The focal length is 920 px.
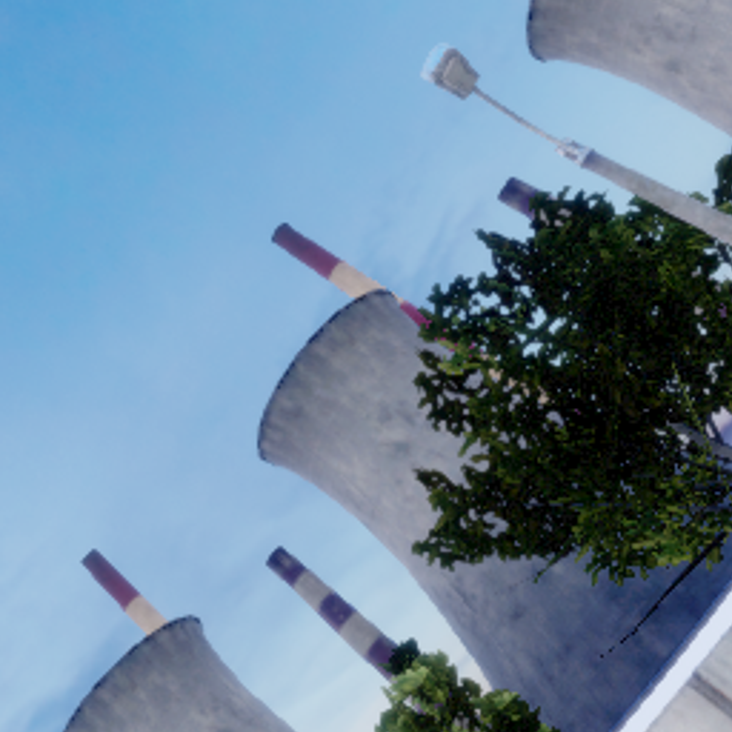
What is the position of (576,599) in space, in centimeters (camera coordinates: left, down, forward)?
(-1688, 1972, 8468)

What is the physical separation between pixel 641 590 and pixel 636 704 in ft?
29.3

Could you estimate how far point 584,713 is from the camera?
8262cm

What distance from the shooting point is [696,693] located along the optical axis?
14.0 m

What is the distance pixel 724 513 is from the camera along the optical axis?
16343 millimetres

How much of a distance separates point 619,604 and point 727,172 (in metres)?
71.0

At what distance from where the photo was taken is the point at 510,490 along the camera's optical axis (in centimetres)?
1873

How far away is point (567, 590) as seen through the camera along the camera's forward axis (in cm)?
8530

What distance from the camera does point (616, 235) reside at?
744 inches

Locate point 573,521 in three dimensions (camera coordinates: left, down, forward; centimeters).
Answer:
(-402, 316, 2035)

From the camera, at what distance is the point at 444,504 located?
63.0ft

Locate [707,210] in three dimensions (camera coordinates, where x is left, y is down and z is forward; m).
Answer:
(-4.20, -2.05, 12.70)

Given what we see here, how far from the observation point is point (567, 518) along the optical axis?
20.4m

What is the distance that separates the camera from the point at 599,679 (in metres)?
82.0
